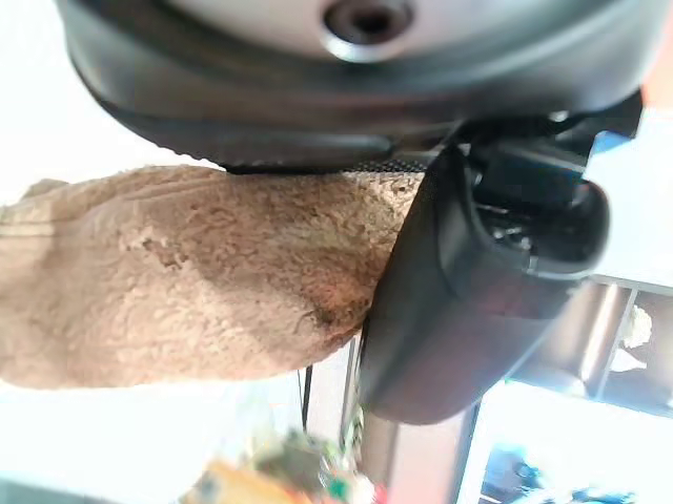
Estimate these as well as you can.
Less than 4 in between the lens and the spot at (176, 227)? Answer: yes
At what distance from the camera does the spot at (210, 236) appear in inches? Roughly is fine. Digits only. Answer: 3
Along the viewing direction, how far away is the spot at (319, 54) in inches? Roughly is fine. Digits only. Answer: 2
depth of the spot at (368, 163)
(in inches) Roughly is fine. Digits only. Answer: 3
